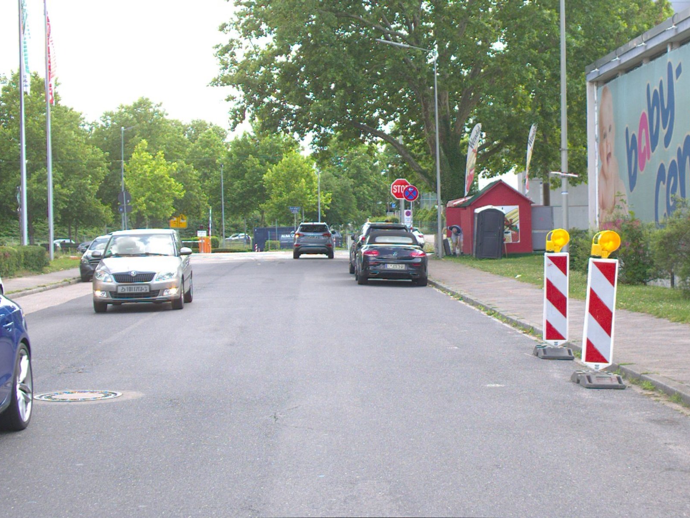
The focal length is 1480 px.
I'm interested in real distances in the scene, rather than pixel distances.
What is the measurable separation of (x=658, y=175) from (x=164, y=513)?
133 feet

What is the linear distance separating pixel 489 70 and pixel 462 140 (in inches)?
153

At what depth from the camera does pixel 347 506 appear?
26.5ft

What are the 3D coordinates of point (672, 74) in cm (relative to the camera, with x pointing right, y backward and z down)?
(991, -4454, -556)

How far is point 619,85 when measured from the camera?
5265cm

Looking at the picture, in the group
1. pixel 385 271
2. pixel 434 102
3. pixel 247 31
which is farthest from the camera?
pixel 247 31

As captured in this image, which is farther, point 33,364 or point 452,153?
point 452,153

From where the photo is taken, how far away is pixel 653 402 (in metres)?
13.3

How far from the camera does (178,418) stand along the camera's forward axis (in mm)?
11749

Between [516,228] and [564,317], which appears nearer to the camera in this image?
[564,317]

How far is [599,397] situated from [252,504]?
6.88 m

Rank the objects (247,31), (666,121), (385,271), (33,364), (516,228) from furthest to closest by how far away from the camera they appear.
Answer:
(247,31), (516,228), (666,121), (385,271), (33,364)

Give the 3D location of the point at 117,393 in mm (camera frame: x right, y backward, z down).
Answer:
(-2090, -13579, 1220)

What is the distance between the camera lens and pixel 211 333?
816 inches

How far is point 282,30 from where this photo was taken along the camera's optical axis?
2363 inches

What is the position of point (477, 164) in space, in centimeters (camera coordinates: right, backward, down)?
(601, -6690, -427)

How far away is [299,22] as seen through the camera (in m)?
58.5

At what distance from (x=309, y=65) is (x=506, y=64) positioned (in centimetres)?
992

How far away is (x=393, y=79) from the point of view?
61.4m

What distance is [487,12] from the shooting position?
57720 millimetres

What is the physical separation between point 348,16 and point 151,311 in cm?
3470

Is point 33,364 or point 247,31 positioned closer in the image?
point 33,364

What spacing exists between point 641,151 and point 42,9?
967 inches
